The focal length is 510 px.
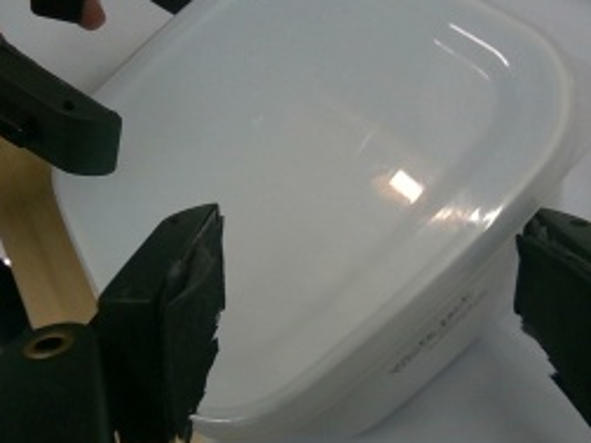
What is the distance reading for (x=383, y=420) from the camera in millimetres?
146

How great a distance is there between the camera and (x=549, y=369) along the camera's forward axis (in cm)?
13.3

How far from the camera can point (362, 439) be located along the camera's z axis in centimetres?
14.7

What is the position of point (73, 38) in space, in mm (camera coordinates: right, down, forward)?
(-137, -114, 322)

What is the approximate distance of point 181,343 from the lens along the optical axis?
0.079m

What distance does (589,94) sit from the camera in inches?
6.38

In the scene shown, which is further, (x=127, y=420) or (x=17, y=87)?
(x=17, y=87)

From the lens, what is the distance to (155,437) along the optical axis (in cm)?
7.5

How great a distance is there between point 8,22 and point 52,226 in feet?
0.596

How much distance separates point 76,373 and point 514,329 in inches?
4.66

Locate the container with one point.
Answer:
(336, 167)

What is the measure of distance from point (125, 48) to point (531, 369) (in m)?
0.265

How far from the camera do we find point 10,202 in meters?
0.318

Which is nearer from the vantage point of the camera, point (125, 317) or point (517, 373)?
point (125, 317)

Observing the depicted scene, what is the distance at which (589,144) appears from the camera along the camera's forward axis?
0.155 metres

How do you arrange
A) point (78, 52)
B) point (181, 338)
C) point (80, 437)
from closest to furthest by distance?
point (80, 437) < point (181, 338) < point (78, 52)

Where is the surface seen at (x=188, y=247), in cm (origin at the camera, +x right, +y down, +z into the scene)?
(-1.7, 0.4, 8.5)
